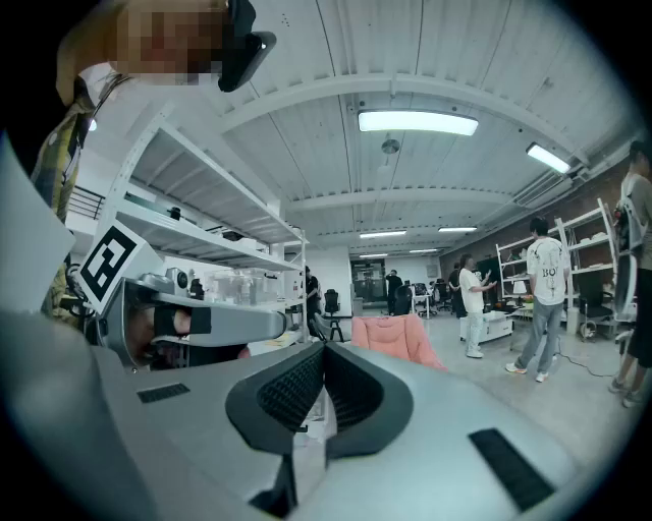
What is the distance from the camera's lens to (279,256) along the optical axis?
233.7 centimetres

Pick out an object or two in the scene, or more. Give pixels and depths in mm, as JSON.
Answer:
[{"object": "armchair", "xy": [396, 337], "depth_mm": 1241}]

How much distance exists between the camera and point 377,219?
3918mm

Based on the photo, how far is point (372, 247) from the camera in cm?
553.5

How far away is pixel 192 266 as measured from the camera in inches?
140.32

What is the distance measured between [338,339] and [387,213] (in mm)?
3115

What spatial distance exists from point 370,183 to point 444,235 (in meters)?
4.127

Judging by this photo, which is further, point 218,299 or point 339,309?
point 339,309

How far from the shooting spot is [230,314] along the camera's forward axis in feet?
0.326

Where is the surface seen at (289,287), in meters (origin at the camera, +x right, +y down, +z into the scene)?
(-1.384, 0.792, 5.549)

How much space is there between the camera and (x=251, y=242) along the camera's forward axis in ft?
3.732

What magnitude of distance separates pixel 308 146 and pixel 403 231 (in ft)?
10.155

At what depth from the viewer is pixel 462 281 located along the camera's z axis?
1.823 metres

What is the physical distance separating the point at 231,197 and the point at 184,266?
159.97 inches

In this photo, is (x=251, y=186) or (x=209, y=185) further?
(x=251, y=186)

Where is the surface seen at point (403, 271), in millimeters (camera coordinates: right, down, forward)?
(2911, 194, 5490)

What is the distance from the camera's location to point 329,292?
553.2cm

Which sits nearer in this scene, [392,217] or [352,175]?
[352,175]
